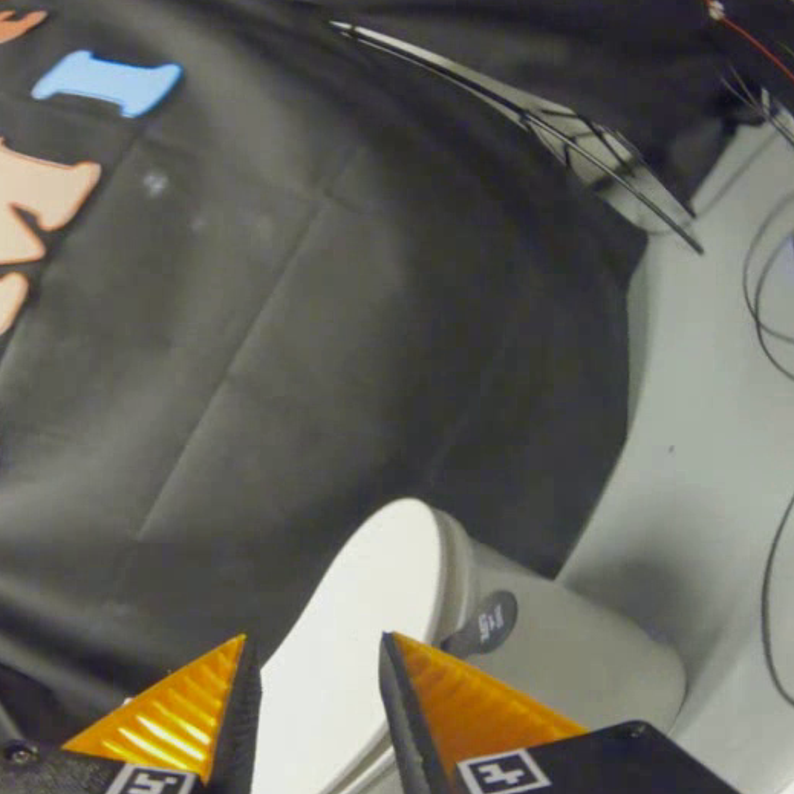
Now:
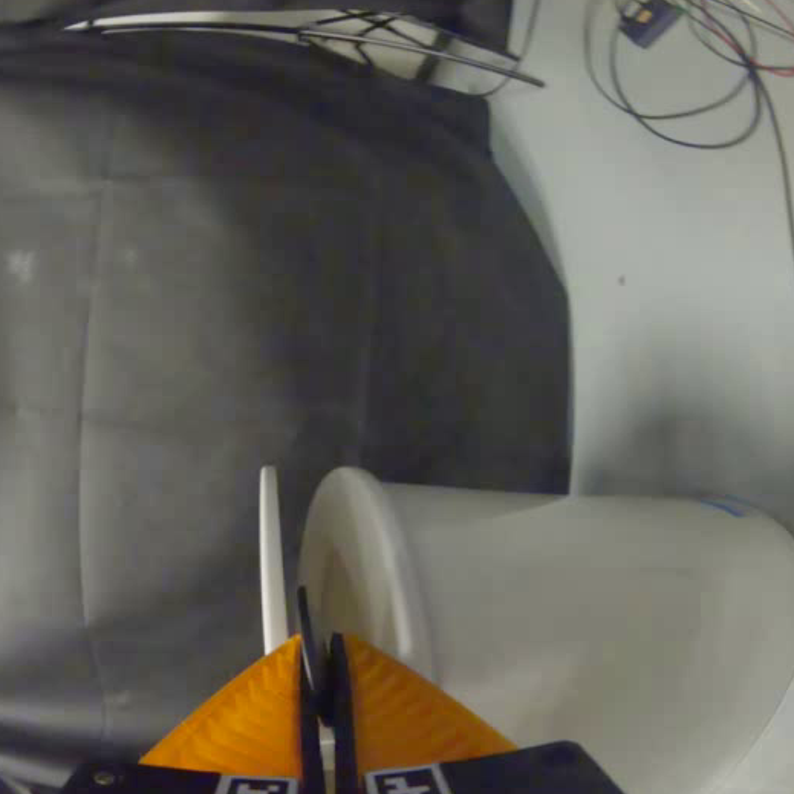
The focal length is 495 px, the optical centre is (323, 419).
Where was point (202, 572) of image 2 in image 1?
[262, 534]
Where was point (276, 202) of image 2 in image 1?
[453, 277]
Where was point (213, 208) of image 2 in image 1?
[406, 262]
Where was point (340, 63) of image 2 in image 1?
[545, 158]
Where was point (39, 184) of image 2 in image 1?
[272, 174]
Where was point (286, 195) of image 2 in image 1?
[464, 274]
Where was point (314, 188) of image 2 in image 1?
[485, 277]
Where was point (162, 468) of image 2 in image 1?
[269, 441]
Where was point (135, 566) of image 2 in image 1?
[202, 506]
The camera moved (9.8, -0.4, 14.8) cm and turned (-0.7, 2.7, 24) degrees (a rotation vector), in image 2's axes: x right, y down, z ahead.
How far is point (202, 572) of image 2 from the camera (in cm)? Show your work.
Match in image 1: (262, 534)
Lens distortion: too large to triangulate
Depth ≈ 57.5 cm
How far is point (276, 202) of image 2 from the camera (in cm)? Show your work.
Match in image 1: (453, 277)
Lens distortion: too large to triangulate
Depth ≈ 51.5 cm
